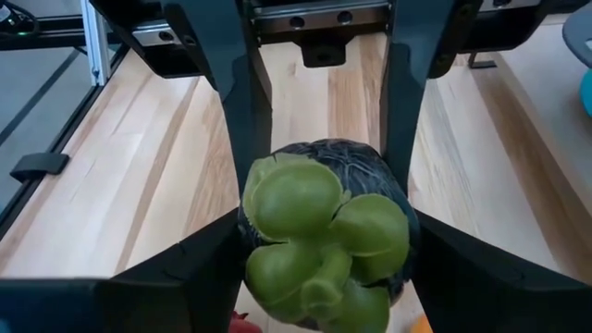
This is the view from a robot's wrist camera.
- the point at (183, 188) depth (from camera): 306 mm.
- the leafy cap at (318, 230) depth (from camera): 73 mm.
- the point at (528, 236) depth (from camera): 242 mm.
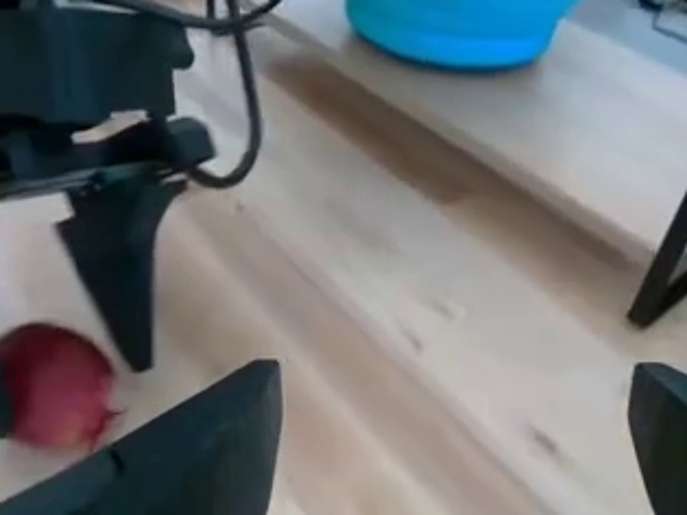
- the point at (677, 494) depth (from camera): 88 mm.
- the bowl at (443, 16) depth (from camera): 408 mm.
- the point at (574, 75) depth (from camera): 465 mm.
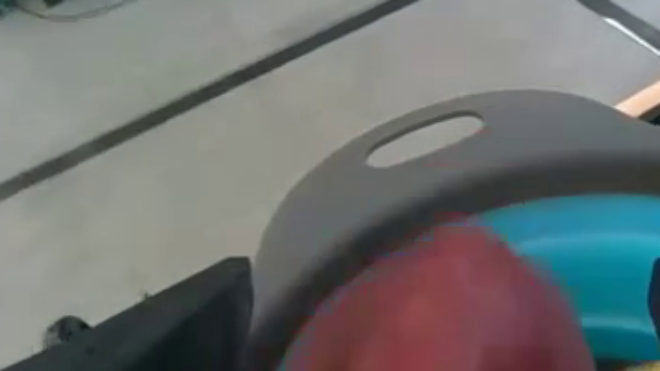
- the point at (240, 8) depth (from camera): 2119 mm.
- the point at (401, 41) depth (from camera): 1793 mm.
- the point at (412, 221) depth (from camera): 153 mm.
